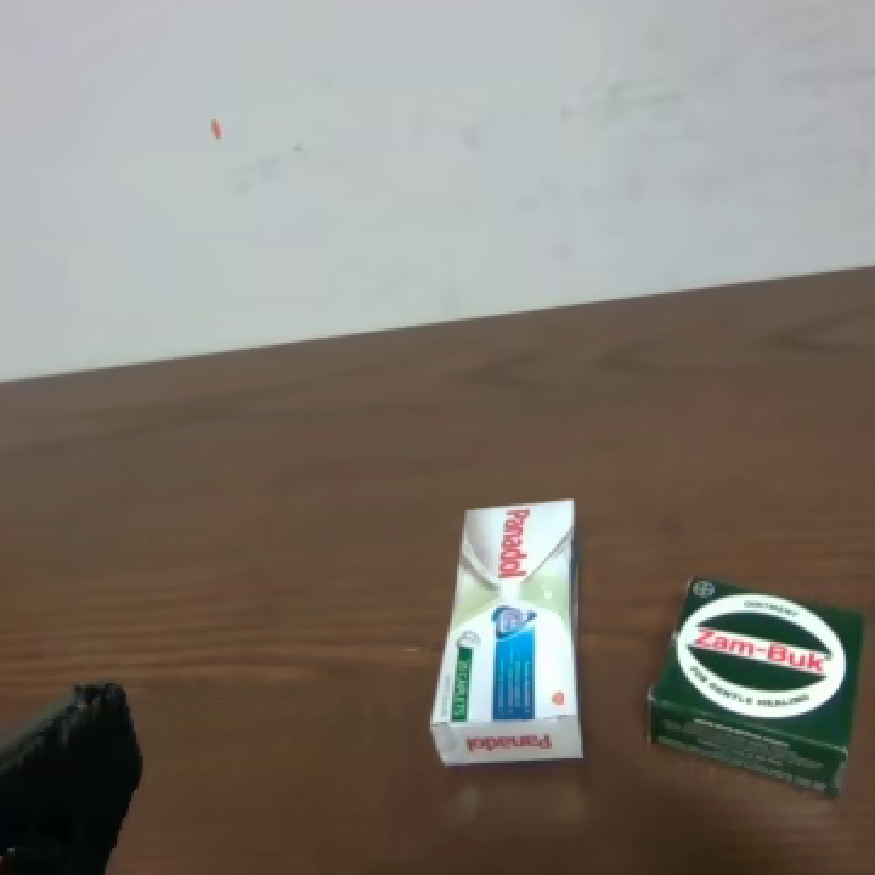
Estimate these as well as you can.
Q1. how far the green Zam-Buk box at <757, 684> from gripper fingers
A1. roughly 19.5 cm

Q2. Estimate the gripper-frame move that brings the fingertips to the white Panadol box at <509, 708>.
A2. 0.8 cm to the right; 12.7 cm down; 12.9 cm forward

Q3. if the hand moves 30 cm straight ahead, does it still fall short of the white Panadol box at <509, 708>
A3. no

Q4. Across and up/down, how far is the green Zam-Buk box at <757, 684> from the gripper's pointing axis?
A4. 9.0 cm to the right; 11.6 cm down

